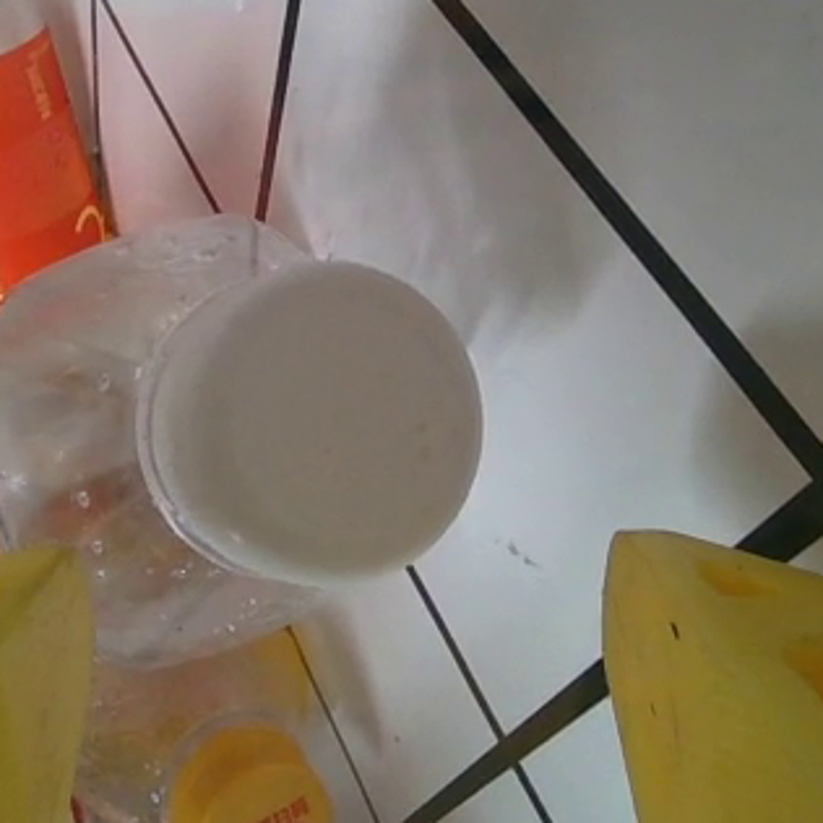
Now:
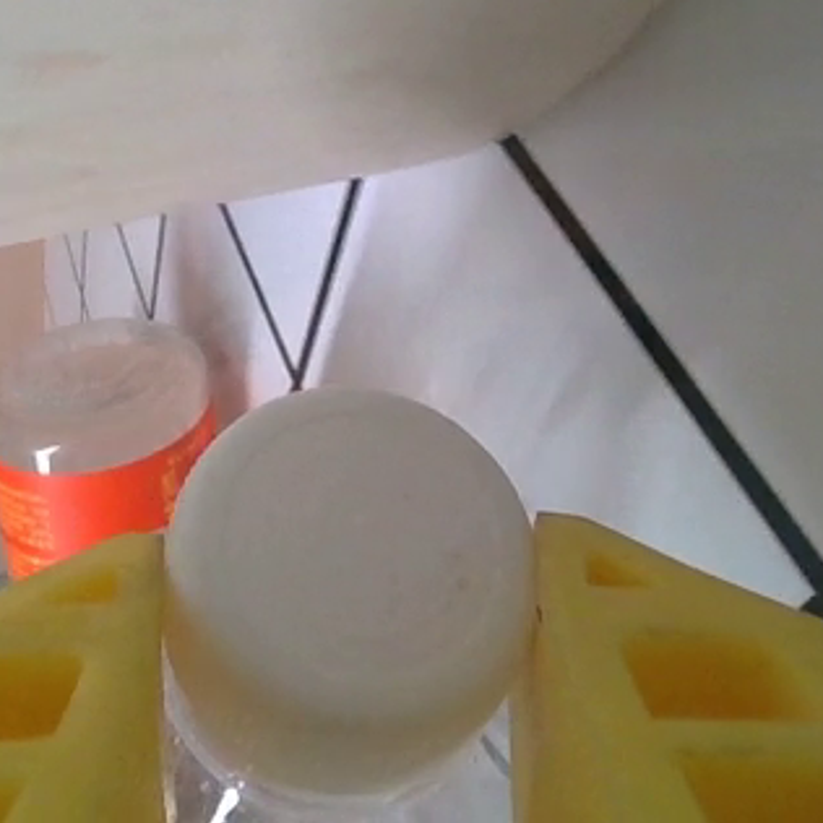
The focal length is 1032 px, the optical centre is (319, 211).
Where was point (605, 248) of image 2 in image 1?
out of view
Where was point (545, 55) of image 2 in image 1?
out of view
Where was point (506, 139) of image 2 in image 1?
out of view
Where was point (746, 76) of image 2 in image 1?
out of view
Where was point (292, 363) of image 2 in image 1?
out of view
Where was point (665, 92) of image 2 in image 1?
out of view
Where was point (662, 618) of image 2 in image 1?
on the gripper
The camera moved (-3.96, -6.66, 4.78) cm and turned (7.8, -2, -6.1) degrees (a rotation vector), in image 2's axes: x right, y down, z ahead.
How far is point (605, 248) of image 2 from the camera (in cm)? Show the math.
In image 1: out of view, so can't triangulate
Estimated depth ≈ 12.2 cm
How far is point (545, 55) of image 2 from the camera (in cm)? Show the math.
In image 1: out of view, so can't triangulate
Estimated depth ≈ 10.6 cm
